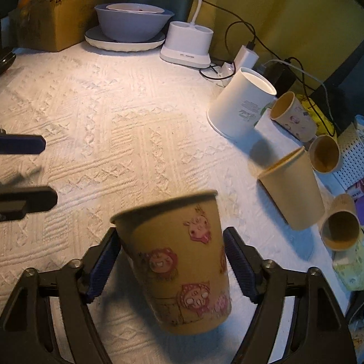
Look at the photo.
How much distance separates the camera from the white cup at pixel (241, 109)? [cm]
18.1cm

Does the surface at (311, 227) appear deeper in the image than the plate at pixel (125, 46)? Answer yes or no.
no

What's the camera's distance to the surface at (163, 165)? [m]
0.170m

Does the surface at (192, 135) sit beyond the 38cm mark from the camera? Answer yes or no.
no

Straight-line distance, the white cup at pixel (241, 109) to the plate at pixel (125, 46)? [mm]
237mm

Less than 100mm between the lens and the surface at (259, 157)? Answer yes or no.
no

